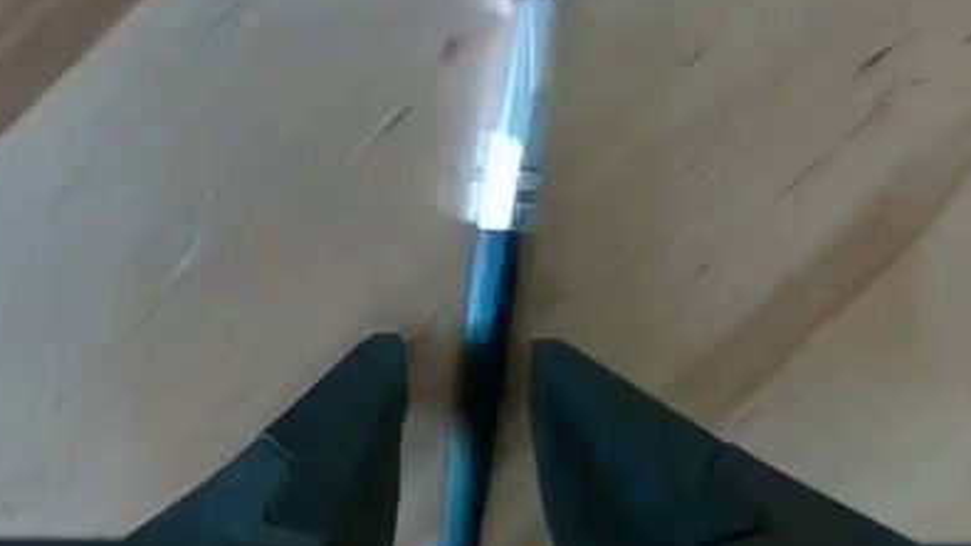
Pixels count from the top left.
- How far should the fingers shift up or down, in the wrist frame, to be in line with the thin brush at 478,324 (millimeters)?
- Approximately 12 mm up.
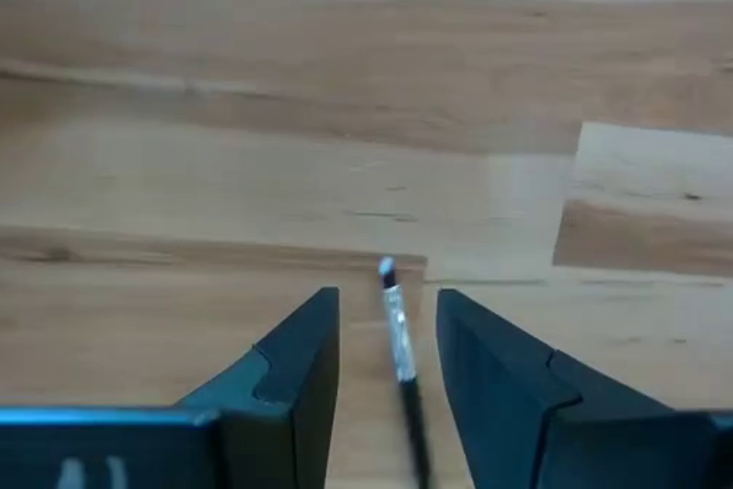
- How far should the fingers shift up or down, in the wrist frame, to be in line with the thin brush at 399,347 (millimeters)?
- Approximately 37 mm down.
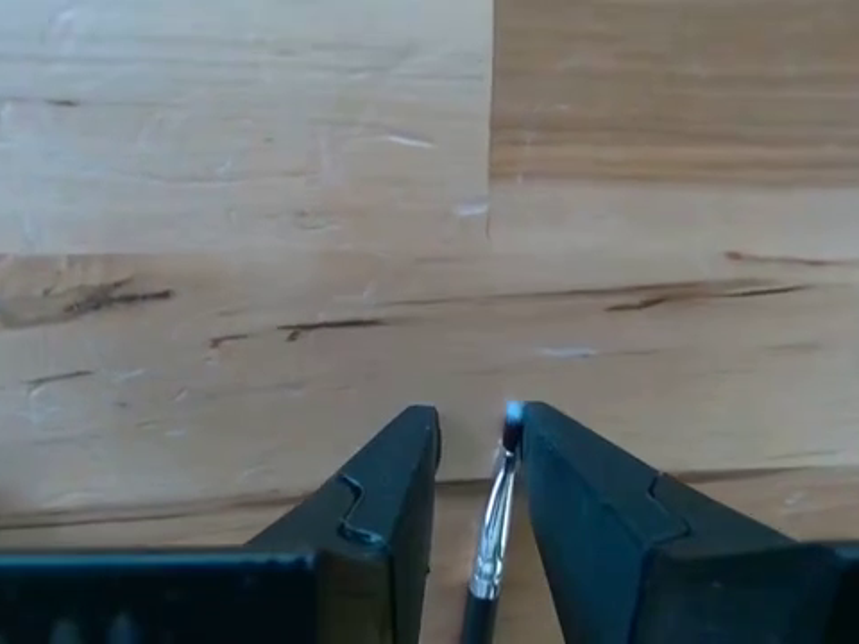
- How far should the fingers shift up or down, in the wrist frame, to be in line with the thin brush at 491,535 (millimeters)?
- Approximately 18 mm down.
